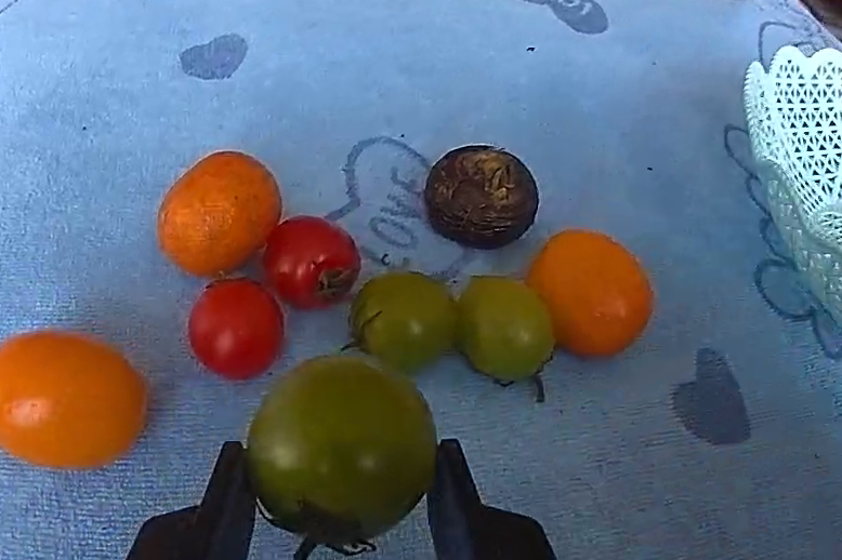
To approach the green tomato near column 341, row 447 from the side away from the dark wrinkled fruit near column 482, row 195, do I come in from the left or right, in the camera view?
Left.
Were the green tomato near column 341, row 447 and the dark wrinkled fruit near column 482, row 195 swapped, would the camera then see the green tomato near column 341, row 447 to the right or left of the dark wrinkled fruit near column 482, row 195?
Right.
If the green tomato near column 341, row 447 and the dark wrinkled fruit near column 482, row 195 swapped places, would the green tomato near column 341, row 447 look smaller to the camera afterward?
Yes.
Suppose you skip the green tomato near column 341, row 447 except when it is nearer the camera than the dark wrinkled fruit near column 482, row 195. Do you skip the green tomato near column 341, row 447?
No.
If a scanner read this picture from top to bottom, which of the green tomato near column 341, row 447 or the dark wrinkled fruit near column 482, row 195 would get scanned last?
The green tomato.
